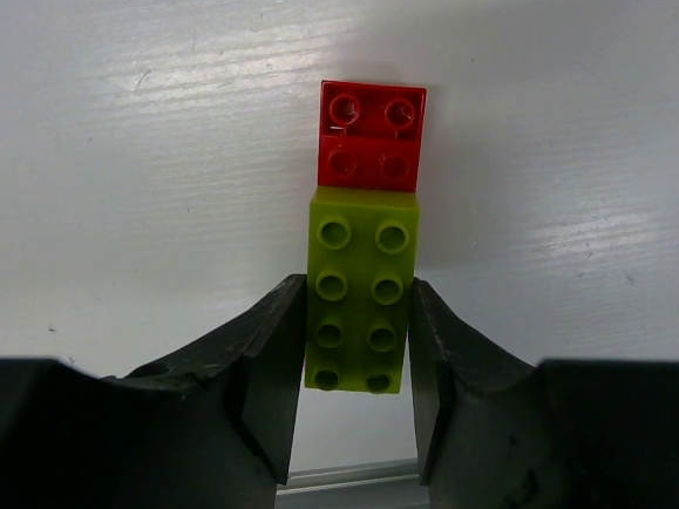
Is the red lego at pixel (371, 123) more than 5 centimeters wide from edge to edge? No.
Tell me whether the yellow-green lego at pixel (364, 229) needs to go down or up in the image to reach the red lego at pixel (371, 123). up
